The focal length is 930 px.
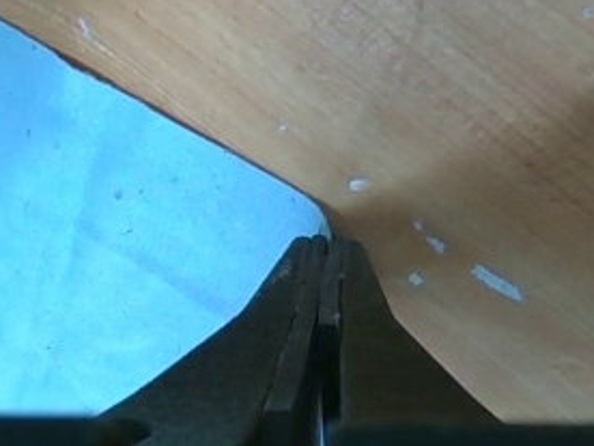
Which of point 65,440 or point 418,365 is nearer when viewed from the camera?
point 65,440

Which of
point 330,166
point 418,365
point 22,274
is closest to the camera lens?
point 418,365

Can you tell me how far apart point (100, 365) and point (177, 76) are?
6.7 centimetres

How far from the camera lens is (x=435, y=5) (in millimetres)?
128

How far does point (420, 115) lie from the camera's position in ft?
0.447

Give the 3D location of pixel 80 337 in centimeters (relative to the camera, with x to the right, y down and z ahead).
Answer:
(-4.2, 2.2, 19.0)

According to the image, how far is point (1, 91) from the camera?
17.3 cm

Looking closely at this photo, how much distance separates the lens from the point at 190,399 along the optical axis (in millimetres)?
84

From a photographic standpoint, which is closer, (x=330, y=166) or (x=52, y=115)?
(x=330, y=166)

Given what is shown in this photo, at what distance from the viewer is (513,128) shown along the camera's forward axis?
131 millimetres

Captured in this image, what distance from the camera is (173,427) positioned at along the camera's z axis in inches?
3.05

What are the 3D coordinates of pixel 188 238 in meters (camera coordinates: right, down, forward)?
(-0.019, 0.002, 0.167)

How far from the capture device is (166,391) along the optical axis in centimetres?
8.8

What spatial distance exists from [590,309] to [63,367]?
0.110 metres

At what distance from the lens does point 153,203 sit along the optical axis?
0.167 metres

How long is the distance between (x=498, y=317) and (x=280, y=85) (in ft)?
0.164

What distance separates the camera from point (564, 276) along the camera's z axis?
0.448 feet

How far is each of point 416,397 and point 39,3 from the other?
10.8cm

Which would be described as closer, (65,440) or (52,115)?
(65,440)

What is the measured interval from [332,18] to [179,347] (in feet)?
0.241

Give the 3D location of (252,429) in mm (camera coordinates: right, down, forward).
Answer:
(-3, 16, 77)

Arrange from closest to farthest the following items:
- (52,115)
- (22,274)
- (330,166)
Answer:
1. (330,166)
2. (52,115)
3. (22,274)
